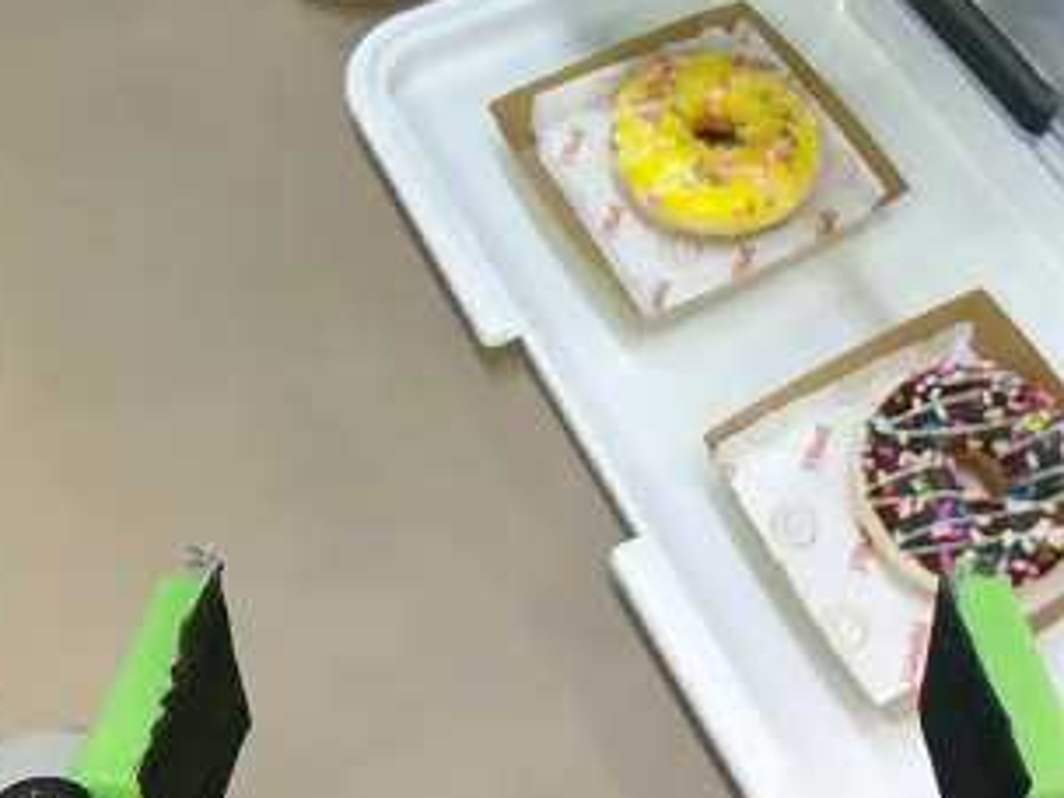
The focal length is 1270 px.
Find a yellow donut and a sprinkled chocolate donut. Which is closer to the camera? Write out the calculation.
Yellow donut: pixel (712, 138), depth ~ 55.1 cm
Sprinkled chocolate donut: pixel (978, 467), depth ~ 45.2 cm
Comparison: 45.2 < 55.1
Answer: sprinkled chocolate donut
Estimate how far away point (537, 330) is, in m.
0.525
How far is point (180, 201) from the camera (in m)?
0.572
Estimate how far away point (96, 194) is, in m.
0.576
